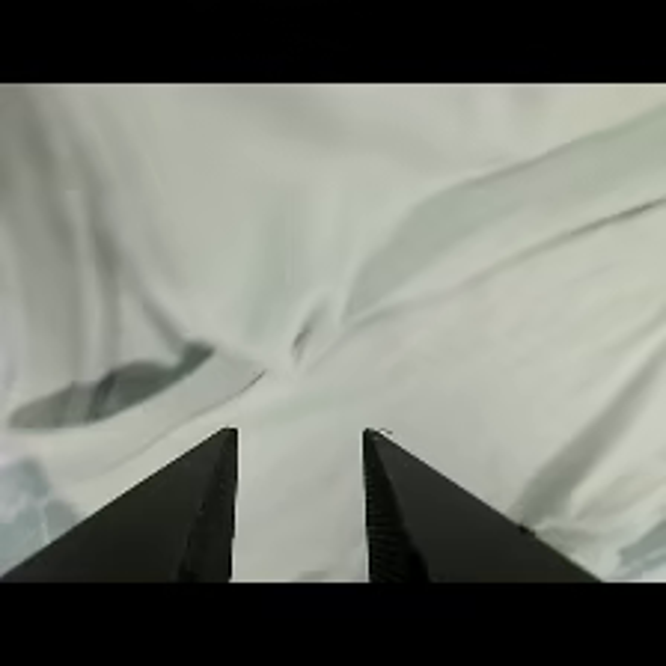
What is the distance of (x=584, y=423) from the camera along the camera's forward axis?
1.235 ft

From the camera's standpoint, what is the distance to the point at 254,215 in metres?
0.235

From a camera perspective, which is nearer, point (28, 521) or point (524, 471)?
point (28, 521)

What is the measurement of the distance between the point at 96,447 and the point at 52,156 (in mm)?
106

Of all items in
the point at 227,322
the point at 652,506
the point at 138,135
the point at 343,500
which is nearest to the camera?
the point at 138,135

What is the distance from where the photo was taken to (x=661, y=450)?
42.3cm

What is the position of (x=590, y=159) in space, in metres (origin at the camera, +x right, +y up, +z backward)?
(0.112, 0.074, -0.285)

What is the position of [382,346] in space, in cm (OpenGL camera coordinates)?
(2.9, -0.1, -29.0)

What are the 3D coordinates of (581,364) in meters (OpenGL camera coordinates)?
(0.133, -0.010, -0.350)

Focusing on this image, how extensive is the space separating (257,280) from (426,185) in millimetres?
71

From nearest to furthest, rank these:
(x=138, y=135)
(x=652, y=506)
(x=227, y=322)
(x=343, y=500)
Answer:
(x=138, y=135)
(x=227, y=322)
(x=343, y=500)
(x=652, y=506)

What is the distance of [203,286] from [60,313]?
47mm

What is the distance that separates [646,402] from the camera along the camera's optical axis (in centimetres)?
39.2

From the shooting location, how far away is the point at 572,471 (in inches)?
15.51

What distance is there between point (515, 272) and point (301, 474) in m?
0.125

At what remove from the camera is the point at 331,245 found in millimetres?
254

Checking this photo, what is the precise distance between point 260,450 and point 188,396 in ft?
0.143

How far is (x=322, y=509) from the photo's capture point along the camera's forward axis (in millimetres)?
323

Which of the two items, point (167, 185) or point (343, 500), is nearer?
point (167, 185)

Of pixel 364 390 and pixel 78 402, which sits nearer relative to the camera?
pixel 78 402

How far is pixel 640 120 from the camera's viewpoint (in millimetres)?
286

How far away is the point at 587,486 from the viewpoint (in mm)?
408

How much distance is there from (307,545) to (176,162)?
0.192m
